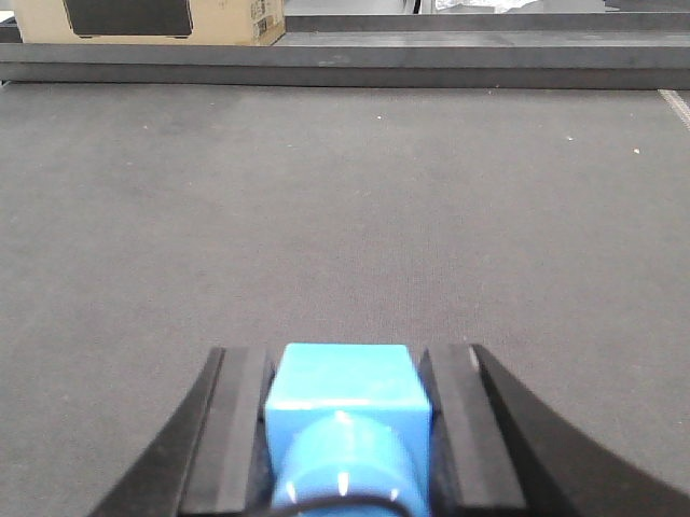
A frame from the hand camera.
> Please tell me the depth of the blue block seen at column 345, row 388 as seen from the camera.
10.2 centimeters.
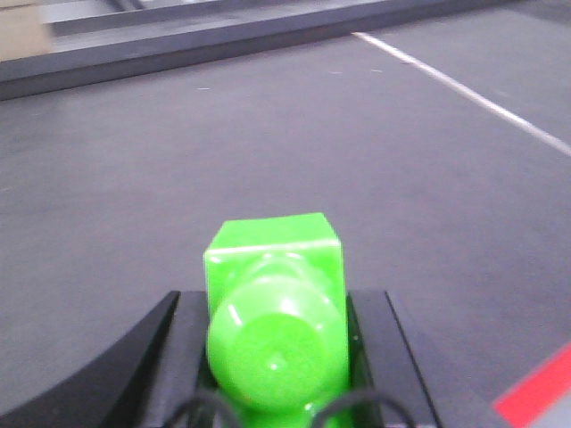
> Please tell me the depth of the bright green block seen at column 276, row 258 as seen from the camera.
10.1 centimeters.
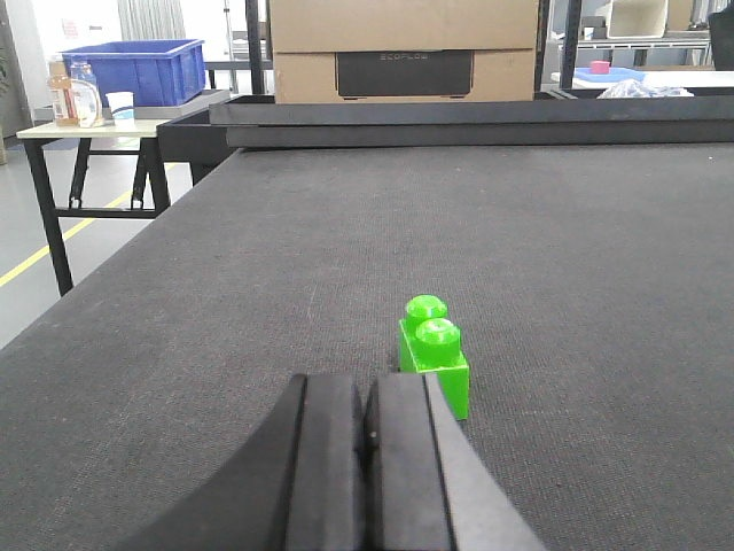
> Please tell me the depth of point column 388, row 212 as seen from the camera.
69.2 centimeters.
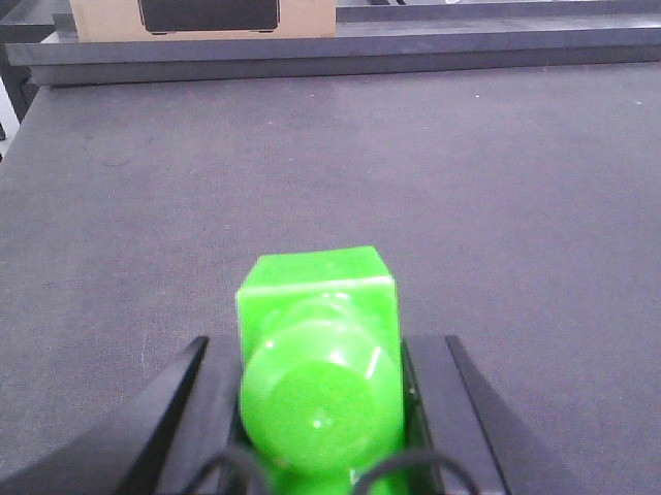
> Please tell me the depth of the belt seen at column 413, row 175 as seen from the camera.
77.5 centimeters.
